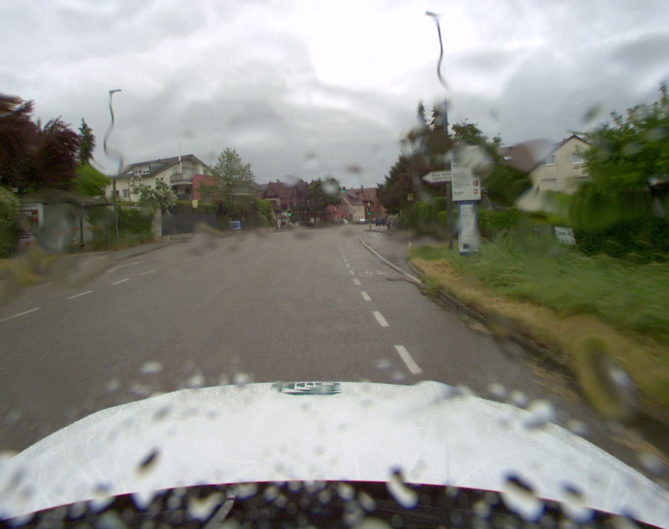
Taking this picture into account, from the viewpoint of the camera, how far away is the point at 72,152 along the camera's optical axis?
1836cm

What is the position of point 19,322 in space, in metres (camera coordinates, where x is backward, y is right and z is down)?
(-6.35, -4.88, 0.88)

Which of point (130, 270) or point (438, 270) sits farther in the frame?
point (130, 270)

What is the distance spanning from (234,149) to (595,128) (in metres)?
46.7

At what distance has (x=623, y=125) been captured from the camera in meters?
9.92

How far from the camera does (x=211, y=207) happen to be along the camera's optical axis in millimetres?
41833

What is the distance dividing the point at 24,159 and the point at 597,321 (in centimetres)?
1997

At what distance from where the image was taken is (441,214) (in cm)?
2870

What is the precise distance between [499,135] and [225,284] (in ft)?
104

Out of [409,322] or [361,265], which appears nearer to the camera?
[409,322]

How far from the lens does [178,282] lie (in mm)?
10921

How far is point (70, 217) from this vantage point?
19894 millimetres

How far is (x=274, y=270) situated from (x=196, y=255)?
733 cm

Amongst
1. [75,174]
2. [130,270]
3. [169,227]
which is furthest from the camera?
[169,227]

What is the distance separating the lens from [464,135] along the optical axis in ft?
118

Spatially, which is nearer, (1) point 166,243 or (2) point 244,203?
(1) point 166,243

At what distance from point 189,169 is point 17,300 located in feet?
189

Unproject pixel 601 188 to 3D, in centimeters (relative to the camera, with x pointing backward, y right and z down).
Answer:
(-985, 579, -168)

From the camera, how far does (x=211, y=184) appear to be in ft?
198

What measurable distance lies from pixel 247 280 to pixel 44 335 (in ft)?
18.5

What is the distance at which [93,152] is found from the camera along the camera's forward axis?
1312 inches

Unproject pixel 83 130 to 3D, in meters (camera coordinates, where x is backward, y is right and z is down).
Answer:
(-32.97, -20.89, -10.84)

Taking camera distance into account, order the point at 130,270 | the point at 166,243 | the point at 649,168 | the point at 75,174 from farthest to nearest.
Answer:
the point at 166,243, the point at 75,174, the point at 130,270, the point at 649,168
